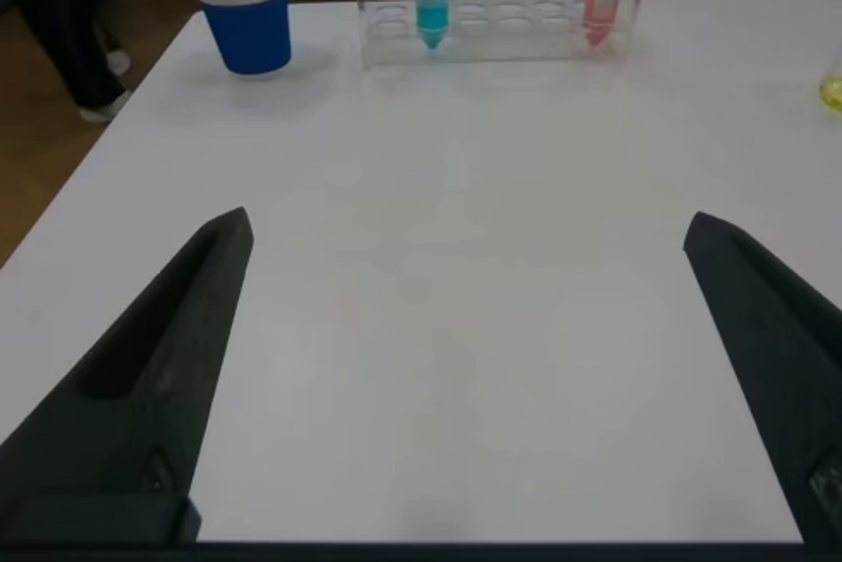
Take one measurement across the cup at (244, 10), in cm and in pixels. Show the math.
Real span ≈ 6.4 cm
Opposite edges: (205, 14), (285, 7)
Apparent span = sqrt((285 - 205)^2 + (14 - 7)^2) = 80 px
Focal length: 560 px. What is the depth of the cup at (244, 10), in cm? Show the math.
Depth = focal length * real span / apparent span = 560 * 6.4 / 80 = 44.8 cm
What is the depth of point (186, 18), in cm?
252.3
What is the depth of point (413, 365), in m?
0.268
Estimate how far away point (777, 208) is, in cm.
34.7
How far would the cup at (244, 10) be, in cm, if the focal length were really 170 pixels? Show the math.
Depth = focal length * real span / apparent span = 170 * 6.4 / 80 = 13.6 cm
